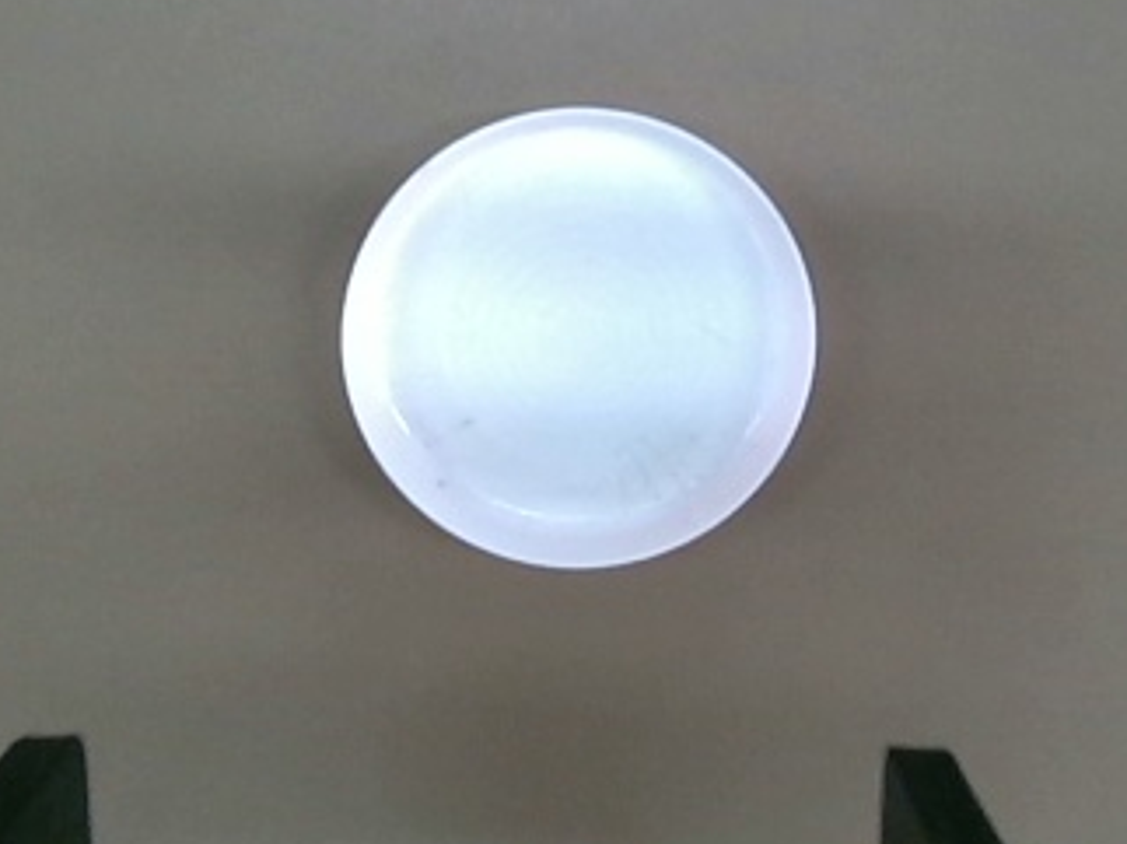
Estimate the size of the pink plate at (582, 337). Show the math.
Real size ≈ 18.6 cm
Opposite edges: (341, 339), (817, 339)
Size in the image = 817 - 341 = 476 px
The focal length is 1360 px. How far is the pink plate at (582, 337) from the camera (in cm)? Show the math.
Distance from the camera = focal length * real size / size in the image = 1360 * 18.6 / 476 = 53.1 cm
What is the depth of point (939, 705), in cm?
58.3
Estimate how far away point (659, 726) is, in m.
0.583
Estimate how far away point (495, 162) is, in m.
0.528
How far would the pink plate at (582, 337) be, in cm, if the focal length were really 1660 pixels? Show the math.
Distance from the camera = focal length * real size / size in the image = 1660 * 18.6 / 476 = 64.9 cm
